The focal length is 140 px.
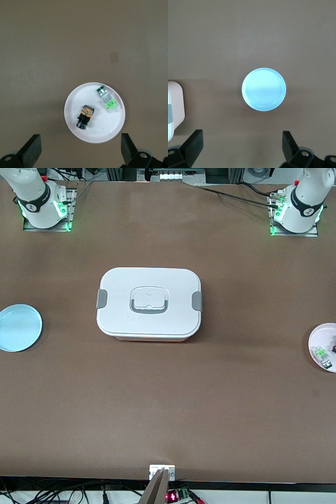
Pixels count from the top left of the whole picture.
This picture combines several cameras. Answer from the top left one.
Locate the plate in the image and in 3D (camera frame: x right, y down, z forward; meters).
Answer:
(100, 134), at (0.050, 0.158, 0.417)

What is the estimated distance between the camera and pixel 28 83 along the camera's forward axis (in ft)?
1.536

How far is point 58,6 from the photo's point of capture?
436mm

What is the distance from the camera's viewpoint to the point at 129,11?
390 mm

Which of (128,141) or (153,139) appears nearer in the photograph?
(128,141)

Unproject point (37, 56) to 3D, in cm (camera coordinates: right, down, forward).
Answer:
(-15.2, -9.2, 45.7)

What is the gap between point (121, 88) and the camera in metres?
0.403

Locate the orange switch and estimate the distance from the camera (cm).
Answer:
[85,116], 39.8 cm

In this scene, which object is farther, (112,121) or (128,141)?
(112,121)

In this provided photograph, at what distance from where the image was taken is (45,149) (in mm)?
464

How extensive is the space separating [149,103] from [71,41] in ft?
0.992

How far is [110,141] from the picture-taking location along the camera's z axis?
41.7cm

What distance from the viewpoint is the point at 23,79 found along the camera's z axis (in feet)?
1.547

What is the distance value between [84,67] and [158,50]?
0.223 meters

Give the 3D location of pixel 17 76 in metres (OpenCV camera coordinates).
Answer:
(-0.229, -0.025, 0.476)

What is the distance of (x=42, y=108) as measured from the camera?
0.461 m

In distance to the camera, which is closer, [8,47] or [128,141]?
[128,141]

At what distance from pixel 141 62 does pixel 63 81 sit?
24.8 cm

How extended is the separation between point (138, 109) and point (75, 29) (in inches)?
12.22
